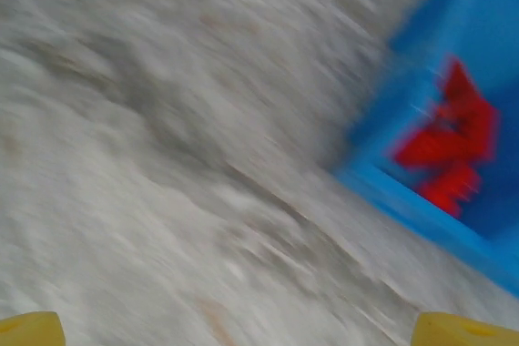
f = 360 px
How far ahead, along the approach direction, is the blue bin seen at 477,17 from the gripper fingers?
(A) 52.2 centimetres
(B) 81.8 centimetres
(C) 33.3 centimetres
(C) 33.3 centimetres
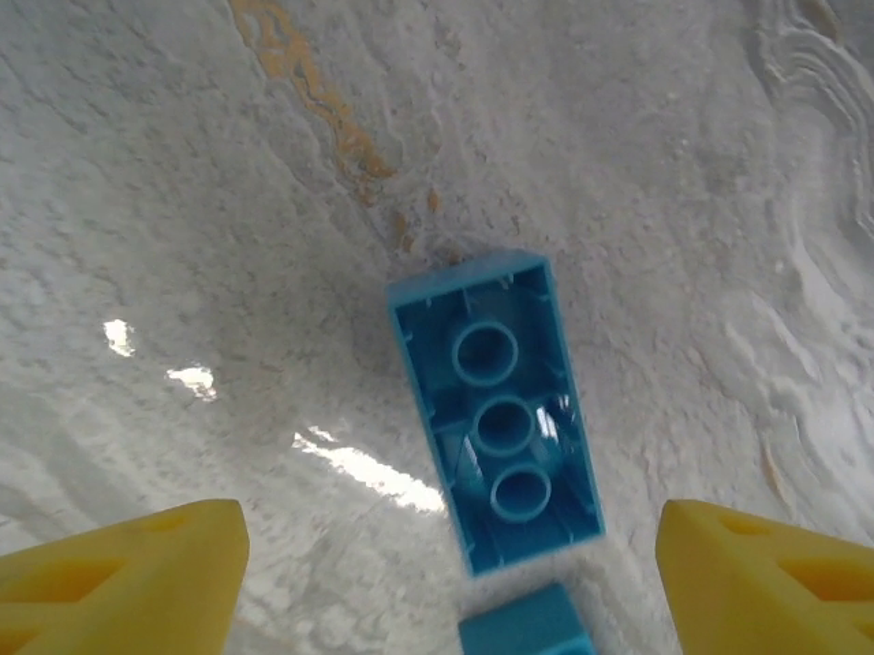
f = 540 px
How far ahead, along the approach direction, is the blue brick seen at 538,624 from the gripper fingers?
2.2 centimetres
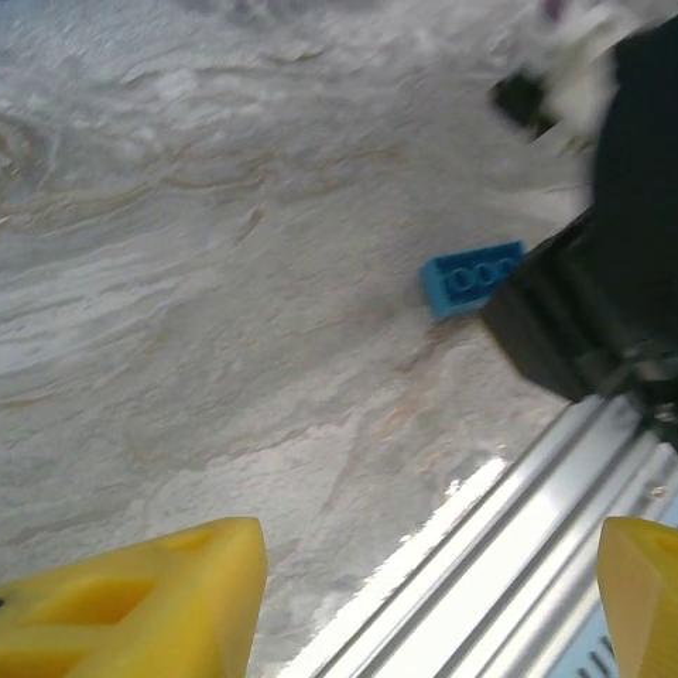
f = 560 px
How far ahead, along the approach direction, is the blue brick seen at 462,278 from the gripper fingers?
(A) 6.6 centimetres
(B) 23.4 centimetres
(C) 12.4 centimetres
(B) 23.4 centimetres
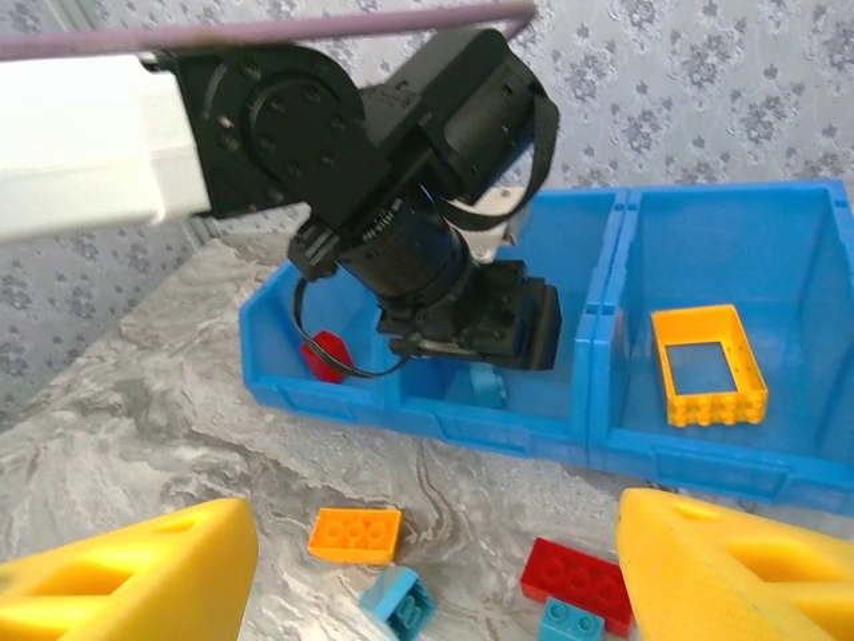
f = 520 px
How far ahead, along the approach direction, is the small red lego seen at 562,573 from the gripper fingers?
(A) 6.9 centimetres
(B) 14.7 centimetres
(B) 14.7 centimetres
